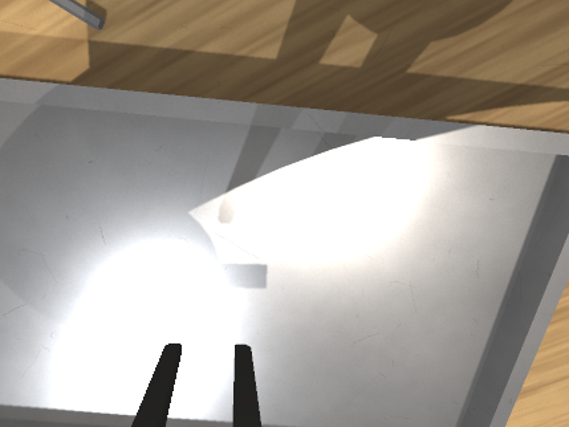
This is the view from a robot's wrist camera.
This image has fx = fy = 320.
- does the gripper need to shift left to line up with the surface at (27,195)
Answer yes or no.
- yes
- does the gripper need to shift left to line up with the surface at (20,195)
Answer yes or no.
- yes
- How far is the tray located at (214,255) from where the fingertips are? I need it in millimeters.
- 46 millimeters
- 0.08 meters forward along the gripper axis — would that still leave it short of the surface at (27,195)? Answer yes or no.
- no
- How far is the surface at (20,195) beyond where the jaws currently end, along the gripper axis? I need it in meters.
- 0.046 meters
